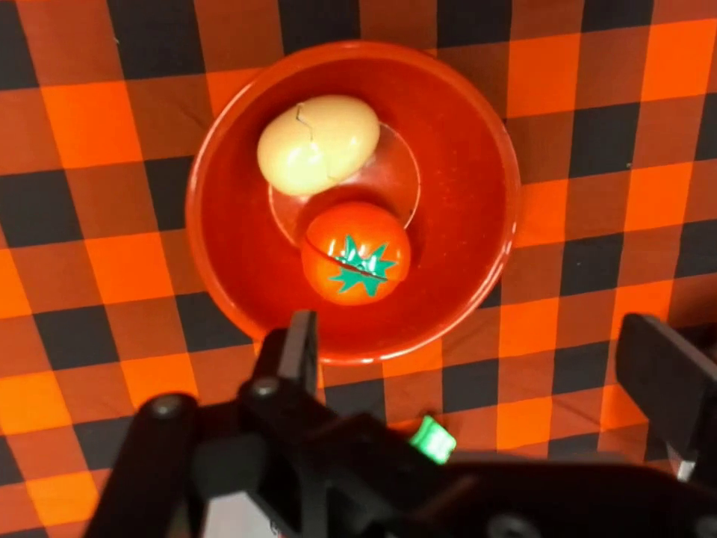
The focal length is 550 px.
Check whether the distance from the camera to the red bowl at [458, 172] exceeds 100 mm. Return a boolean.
True
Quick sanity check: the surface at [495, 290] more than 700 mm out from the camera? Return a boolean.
False
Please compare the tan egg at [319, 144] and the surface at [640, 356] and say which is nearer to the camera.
The surface at [640, 356].
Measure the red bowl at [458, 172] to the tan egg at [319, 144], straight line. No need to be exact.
~79 mm.
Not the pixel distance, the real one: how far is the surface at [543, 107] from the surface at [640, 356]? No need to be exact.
~208 mm.
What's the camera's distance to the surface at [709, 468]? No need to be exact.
~86 mm.
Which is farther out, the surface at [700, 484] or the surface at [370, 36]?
The surface at [370, 36].
